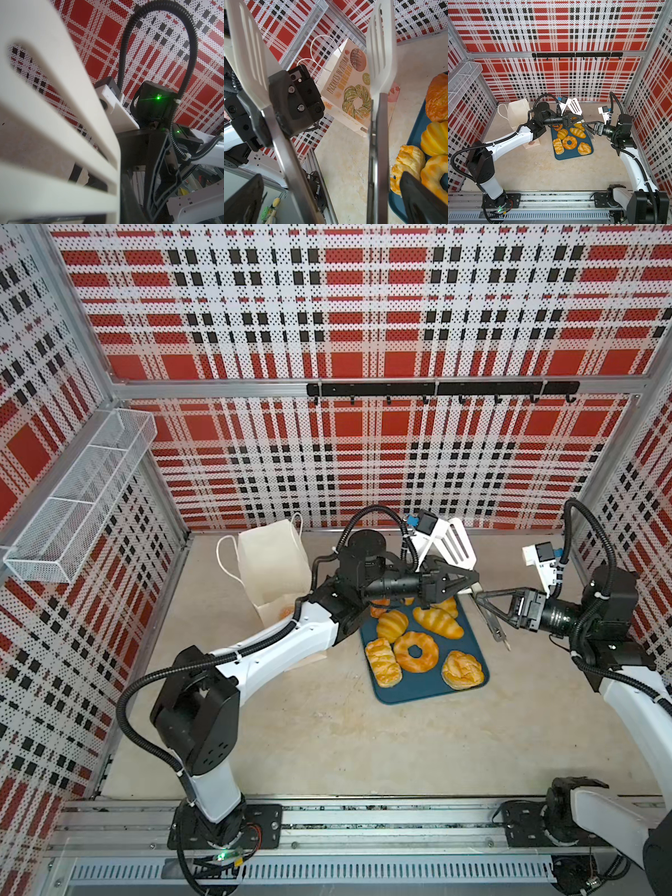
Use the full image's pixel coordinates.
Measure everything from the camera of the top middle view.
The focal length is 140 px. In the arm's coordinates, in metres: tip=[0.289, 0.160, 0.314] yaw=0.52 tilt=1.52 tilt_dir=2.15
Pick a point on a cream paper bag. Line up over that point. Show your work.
Cream paper bag: pixel (345, 85)
Going straight down, the gripper lands at: (328, 182)
Offset right in the image ≈ -0.024 m (as if seen from straight overhead; perspective puts the point's pixel right of the landing spot)
Offset up in the image ≈ 0.323 m
Image right, in the arm's axes = (cos(yaw), sin(yaw)) = (cos(0.52), sin(0.52)) = (0.868, 0.497)
Image up, in the arm's axes = (-sin(yaw), cos(yaw)) = (-0.497, 0.868)
Move = offset right * image right + offset up * image up = -0.024 * (0.868, 0.497) + 0.323 * (-0.497, 0.868) = (-0.181, 0.268) m
Goal = tip + move = (0.289, 0.160) + (-0.181, 0.268) = (0.108, 0.428) m
Distance to move = sqrt((-0.181)^2 + 0.268^2) = 0.323 m
Lined up to begin with (within 0.02 m)? 0.323 >= 0.02, so no
